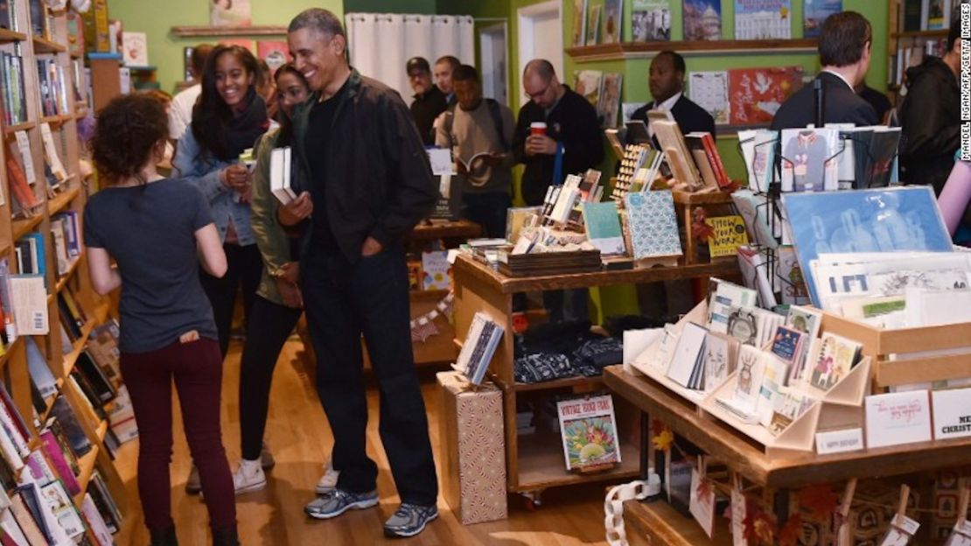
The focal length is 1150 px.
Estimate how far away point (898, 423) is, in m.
2.355
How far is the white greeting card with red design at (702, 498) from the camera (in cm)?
278.5
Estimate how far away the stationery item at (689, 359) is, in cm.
274.2
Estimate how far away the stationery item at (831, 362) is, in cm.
237.5
